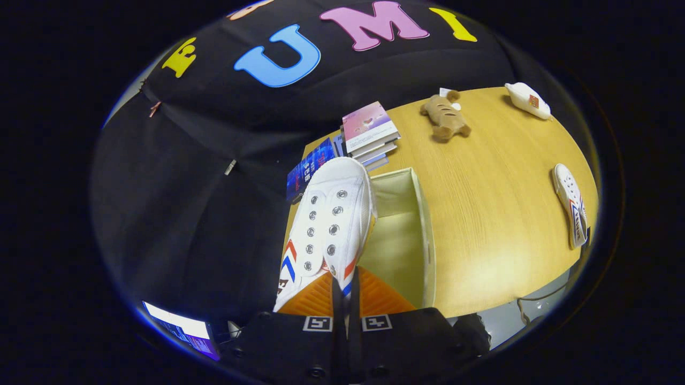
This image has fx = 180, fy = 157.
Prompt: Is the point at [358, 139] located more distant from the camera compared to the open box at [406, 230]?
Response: Yep.

